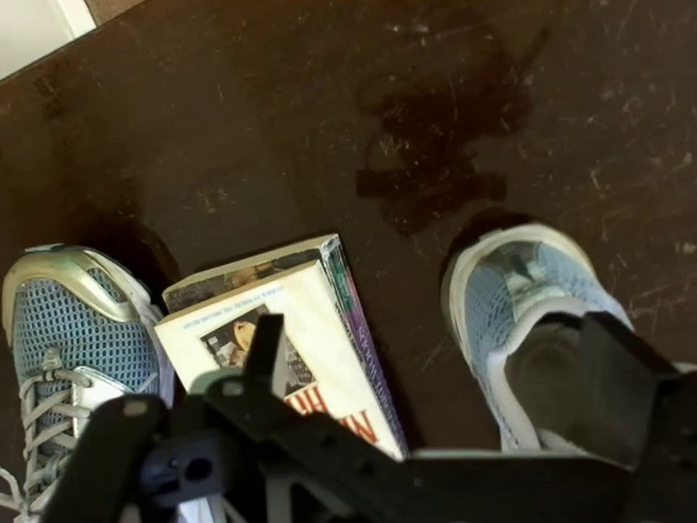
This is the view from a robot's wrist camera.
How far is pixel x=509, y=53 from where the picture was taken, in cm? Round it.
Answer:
31
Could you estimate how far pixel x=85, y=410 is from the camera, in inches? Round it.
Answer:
12
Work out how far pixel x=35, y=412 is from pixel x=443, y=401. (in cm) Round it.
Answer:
25
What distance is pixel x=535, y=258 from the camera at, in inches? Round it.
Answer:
11
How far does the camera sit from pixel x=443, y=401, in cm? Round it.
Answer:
37
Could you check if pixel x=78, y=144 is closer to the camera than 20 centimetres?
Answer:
No
